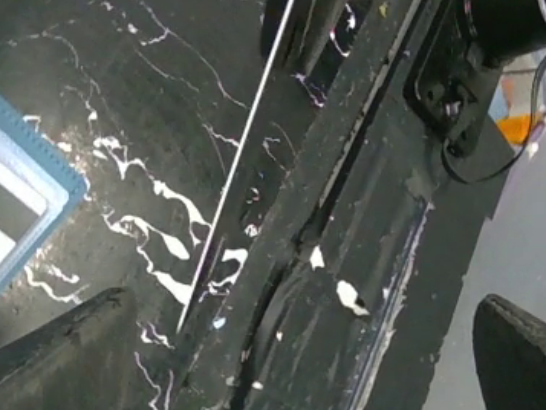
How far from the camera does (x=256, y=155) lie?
329 millimetres

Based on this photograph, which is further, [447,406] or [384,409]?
[447,406]

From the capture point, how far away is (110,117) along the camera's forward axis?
0.924 feet

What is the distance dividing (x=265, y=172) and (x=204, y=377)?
0.338 feet

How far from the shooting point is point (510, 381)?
4.51 inches

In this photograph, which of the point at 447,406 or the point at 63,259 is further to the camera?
the point at 447,406

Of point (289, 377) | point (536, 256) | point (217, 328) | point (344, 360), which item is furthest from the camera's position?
point (536, 256)

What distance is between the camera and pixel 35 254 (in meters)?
0.26

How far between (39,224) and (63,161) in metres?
0.03

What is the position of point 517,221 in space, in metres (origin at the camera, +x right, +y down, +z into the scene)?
(0.180, 0.012, 0.475)

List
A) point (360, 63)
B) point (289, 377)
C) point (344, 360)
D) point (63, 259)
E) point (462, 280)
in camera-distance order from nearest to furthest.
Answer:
point (63, 259) → point (289, 377) → point (344, 360) → point (360, 63) → point (462, 280)

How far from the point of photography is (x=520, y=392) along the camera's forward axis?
109 millimetres

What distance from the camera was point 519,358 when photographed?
11.1cm

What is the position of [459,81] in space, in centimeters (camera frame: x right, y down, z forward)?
(12.3, -8.1, 43.1)

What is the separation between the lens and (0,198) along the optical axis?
0.770ft

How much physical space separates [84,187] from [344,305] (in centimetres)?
15.9

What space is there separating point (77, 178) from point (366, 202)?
17.4 cm

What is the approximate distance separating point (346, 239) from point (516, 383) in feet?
0.84

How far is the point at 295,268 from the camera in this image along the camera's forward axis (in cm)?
34.3

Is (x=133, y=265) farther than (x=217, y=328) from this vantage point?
No

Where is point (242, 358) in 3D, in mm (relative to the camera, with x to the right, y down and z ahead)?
(-14, 73, 315)

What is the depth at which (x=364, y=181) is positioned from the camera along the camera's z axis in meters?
0.38

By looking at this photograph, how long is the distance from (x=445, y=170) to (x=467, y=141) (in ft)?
0.09
